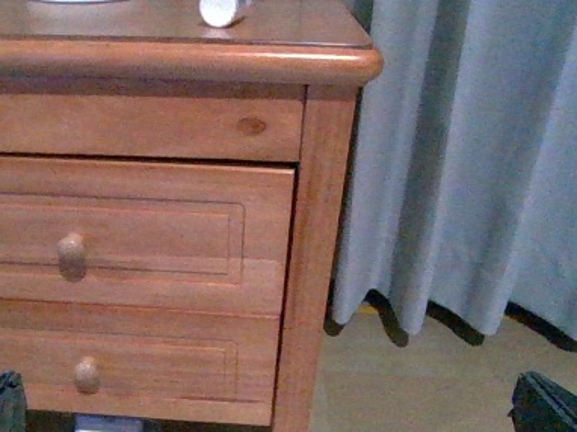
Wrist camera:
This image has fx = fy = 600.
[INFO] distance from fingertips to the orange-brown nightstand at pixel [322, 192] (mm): 404
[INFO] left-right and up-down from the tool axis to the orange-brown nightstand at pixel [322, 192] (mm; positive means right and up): [77, -128]
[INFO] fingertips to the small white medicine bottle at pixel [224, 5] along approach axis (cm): 42.7
